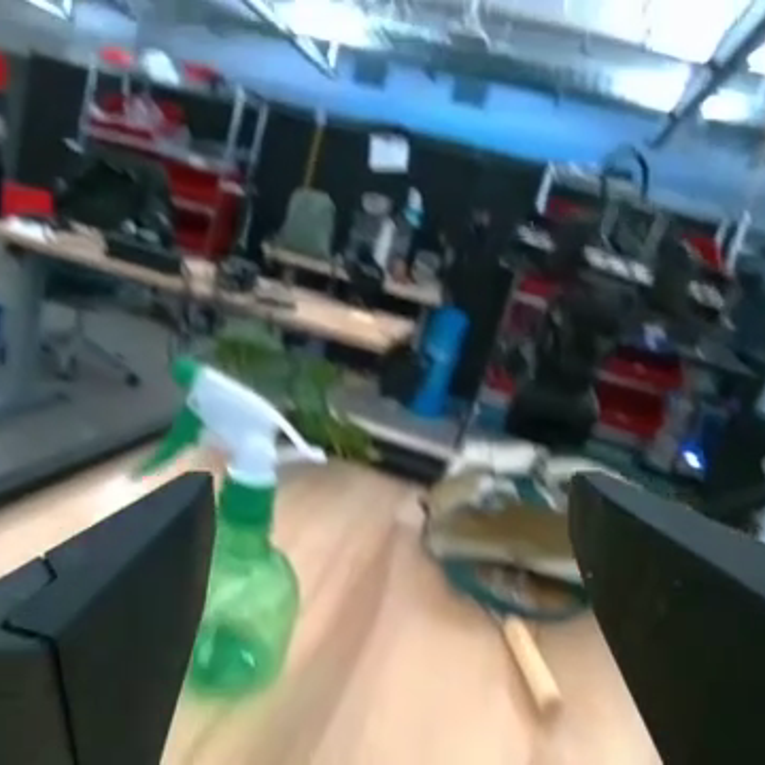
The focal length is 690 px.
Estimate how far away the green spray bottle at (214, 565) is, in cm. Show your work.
Physical span ≈ 16.5 cm
Opposite edges: (194, 690), (245, 388)
Apparent span = √((245 - 194)² + (690 - 388)²) = 306 px
Depth = focal length · physical span / apparent span = 690 · 16.5 / 306 = 37.2 cm
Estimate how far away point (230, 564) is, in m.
0.37
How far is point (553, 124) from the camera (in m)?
4.12
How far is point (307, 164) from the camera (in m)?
4.17
